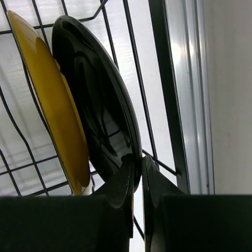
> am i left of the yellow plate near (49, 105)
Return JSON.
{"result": false}
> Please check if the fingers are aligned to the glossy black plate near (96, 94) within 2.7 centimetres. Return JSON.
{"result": false}
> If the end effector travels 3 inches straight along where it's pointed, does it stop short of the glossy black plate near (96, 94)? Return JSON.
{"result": false}
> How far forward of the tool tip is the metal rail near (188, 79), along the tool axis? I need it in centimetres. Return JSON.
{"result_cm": 18.1}
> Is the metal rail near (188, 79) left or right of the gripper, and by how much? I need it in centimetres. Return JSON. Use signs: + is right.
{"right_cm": 7.5}
